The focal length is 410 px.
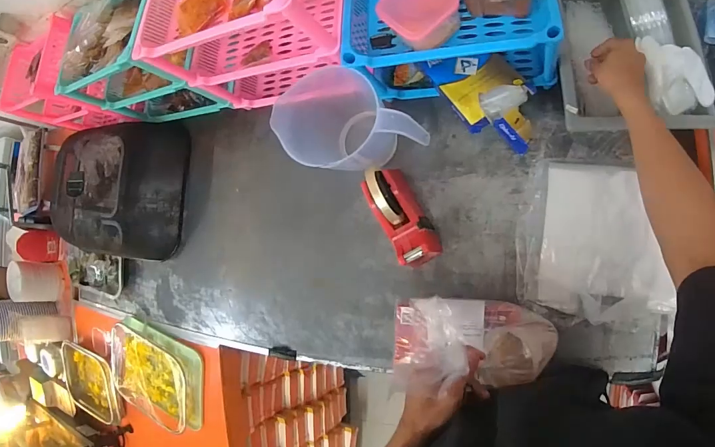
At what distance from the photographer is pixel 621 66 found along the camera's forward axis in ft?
1.428

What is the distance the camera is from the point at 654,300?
1.684 feet

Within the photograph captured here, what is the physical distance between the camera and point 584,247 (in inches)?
22.34

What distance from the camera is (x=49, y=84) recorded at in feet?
2.305

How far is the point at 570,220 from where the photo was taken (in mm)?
577

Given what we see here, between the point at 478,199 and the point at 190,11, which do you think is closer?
the point at 190,11

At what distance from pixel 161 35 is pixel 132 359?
0.757 meters

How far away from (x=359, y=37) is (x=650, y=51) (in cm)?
45.3

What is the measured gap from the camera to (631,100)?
0.404m

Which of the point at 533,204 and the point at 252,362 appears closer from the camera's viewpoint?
the point at 533,204

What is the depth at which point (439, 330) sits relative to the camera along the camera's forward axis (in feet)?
1.391

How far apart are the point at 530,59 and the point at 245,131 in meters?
0.584

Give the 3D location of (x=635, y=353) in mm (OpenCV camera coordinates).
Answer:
(453, 226, 540)

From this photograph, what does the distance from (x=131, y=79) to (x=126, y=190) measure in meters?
0.320

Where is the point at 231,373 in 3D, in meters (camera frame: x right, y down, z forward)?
(-0.298, 0.348, 0.875)

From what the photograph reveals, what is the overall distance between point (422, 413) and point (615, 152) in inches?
19.76

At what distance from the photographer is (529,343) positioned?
456 millimetres

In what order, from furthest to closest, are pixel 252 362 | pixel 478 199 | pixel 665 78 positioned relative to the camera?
pixel 252 362, pixel 478 199, pixel 665 78

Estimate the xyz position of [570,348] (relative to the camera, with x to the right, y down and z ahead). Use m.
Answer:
(0.349, 0.217, 0.596)

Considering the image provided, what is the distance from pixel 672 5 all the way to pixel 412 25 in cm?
46.2

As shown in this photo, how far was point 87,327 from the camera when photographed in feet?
3.551

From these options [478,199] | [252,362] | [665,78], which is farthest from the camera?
[252,362]
